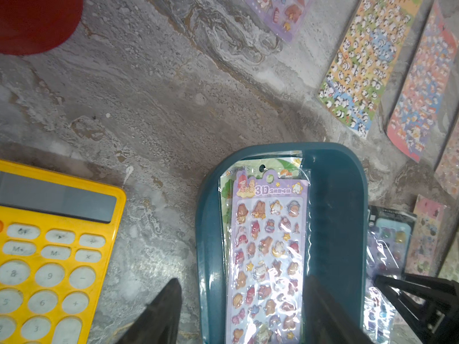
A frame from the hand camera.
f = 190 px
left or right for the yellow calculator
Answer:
Left, that's it.
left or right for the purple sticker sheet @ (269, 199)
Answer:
Right, that's it.
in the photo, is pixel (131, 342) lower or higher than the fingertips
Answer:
Pixel (131, 342) is lower in the photo.
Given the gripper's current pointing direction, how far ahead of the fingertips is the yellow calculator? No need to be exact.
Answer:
Approximately 45 mm.
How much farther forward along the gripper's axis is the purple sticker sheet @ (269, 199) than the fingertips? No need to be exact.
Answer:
About 110 mm.
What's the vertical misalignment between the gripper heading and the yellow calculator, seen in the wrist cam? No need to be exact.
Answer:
You need 4 mm up.
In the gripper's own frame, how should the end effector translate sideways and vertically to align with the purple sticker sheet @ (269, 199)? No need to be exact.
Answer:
It's 28 mm right and 26 mm down in the gripper's frame.
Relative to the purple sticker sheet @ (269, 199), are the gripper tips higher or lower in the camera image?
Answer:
The gripper tips are lower in the camera image.
